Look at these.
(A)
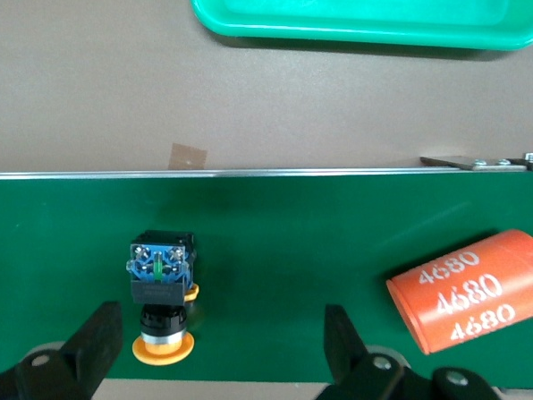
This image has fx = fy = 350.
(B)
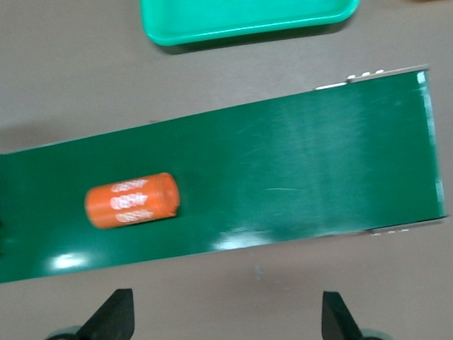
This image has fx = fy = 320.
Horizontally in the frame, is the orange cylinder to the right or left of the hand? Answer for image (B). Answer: Left
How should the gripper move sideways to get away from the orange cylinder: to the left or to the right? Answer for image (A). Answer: Left
